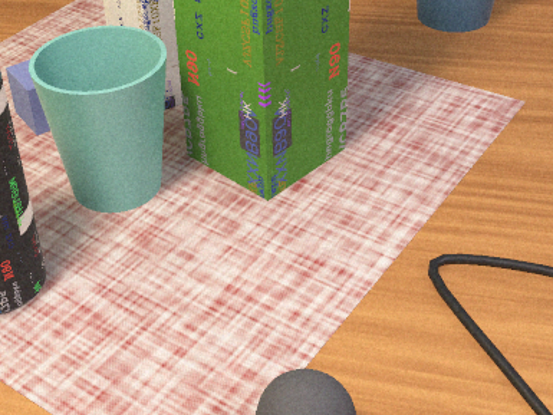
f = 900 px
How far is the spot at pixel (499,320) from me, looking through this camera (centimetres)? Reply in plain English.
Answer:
About 46.5 cm from the camera.
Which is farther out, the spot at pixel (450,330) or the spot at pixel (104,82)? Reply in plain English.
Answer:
The spot at pixel (104,82) is farther.
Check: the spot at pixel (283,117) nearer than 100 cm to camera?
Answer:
Yes
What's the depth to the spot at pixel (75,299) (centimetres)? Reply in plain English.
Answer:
The depth is 47.8 cm.
